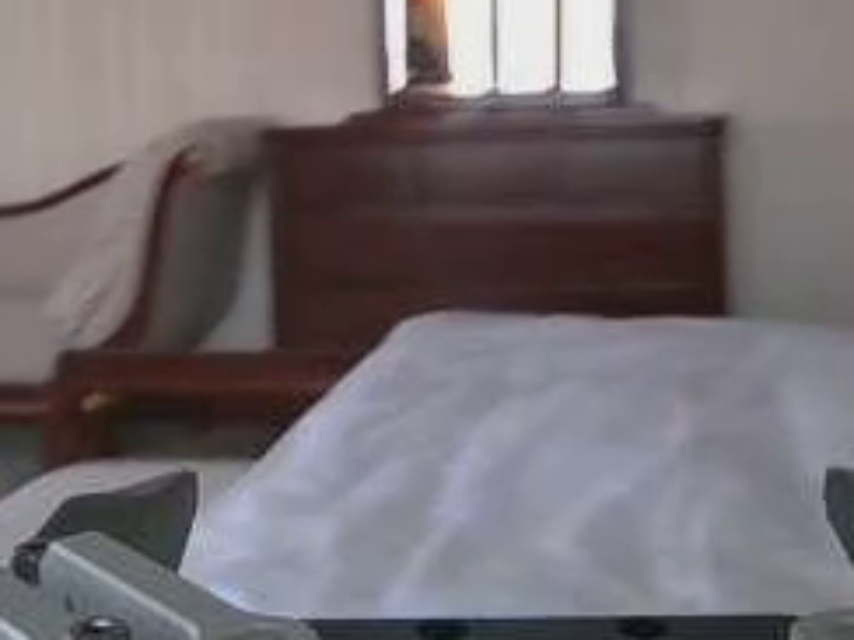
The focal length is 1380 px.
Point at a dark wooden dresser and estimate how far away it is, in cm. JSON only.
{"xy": [407, 215], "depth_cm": 344.8}
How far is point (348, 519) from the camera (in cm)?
107.0
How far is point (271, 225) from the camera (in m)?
3.517
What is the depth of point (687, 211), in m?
3.365
